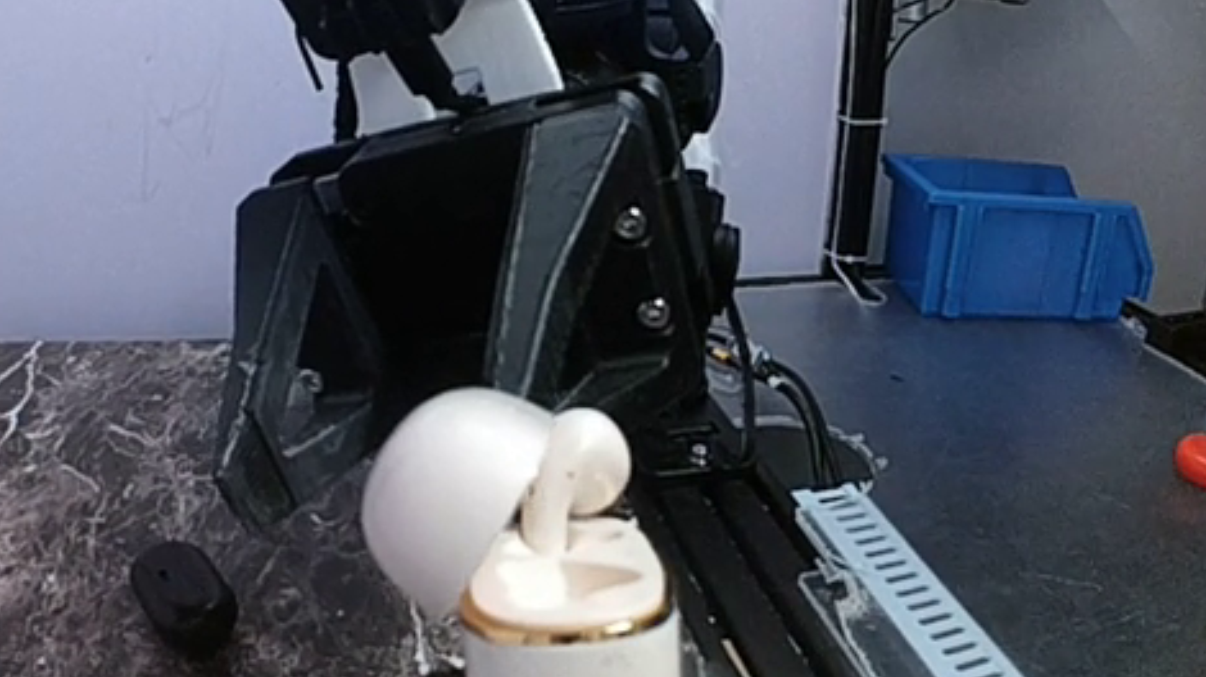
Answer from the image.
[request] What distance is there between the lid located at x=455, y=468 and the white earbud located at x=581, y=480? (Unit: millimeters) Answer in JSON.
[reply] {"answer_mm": 12}
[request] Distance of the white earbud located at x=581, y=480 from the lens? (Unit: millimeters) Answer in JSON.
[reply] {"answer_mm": 82}
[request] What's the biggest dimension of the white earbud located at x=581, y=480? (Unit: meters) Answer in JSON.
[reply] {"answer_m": 0.015}
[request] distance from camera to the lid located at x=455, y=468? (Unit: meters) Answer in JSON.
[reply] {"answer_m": 0.080}
